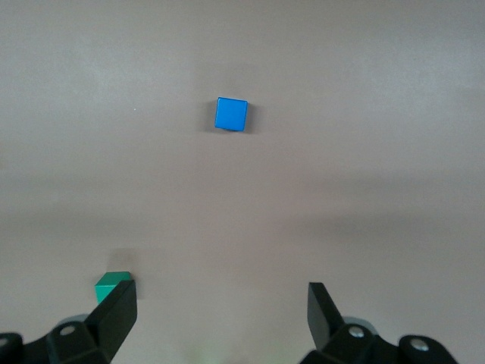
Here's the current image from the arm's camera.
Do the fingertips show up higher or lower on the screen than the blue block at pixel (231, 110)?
lower

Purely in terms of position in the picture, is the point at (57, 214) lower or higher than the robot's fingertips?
higher

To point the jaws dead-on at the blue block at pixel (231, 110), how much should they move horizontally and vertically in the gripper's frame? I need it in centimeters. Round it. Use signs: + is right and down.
-1, -14

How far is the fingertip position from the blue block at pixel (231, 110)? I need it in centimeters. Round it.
37

